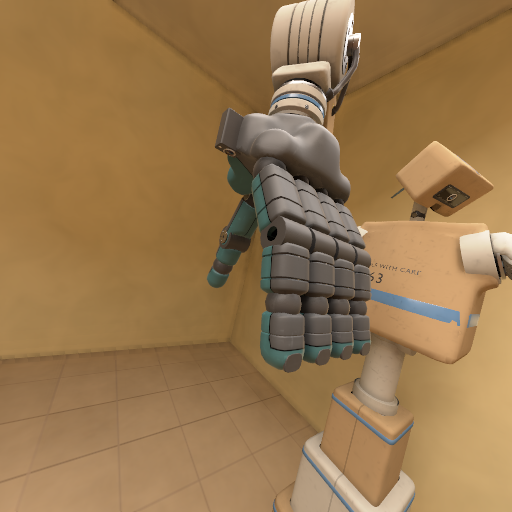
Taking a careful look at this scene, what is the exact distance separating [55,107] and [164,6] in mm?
1162

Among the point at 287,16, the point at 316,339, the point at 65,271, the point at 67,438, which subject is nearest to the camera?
the point at 316,339

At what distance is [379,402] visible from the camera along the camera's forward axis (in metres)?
0.594

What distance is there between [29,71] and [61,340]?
2.085 m

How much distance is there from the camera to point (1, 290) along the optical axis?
1.530 metres

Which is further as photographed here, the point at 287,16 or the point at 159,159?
the point at 159,159

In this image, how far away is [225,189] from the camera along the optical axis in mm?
2444

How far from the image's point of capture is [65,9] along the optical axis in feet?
4.954

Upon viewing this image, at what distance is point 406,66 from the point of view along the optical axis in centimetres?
158.7

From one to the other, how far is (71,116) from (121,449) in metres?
2.359

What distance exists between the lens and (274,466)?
4.155 ft

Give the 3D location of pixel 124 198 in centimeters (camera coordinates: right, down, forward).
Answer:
(-122.0, -53.4, 188.4)

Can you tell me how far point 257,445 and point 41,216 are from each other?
2338mm

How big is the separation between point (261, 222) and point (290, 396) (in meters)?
2.199

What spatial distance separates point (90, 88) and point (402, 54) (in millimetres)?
2461

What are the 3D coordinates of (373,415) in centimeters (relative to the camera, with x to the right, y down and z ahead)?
(33.4, 45.4, 57.8)

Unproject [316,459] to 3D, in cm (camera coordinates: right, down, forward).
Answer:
(19.0, 63.8, 63.6)

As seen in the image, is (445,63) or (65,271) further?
(65,271)

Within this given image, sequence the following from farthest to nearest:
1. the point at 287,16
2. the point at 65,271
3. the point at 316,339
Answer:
the point at 65,271 > the point at 287,16 > the point at 316,339

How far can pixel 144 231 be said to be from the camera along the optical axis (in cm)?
201.7

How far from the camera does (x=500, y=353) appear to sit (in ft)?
3.218

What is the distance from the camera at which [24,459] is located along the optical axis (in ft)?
3.313

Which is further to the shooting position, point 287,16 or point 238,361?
point 238,361
